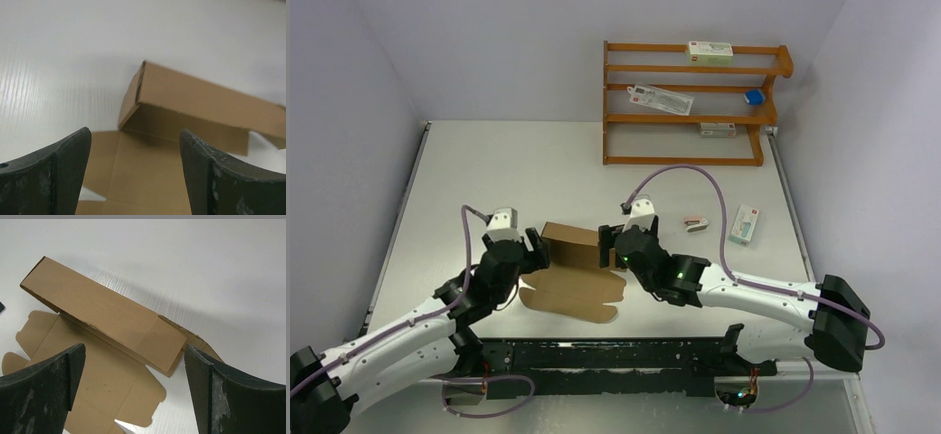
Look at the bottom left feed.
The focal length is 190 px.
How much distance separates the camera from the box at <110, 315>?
8.3 inches
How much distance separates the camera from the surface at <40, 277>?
9.5 inches
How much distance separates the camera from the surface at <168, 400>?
10.8 inches
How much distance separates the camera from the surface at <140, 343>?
7.8 inches
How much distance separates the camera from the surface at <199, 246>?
12.6 inches
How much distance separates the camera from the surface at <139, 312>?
8.3 inches
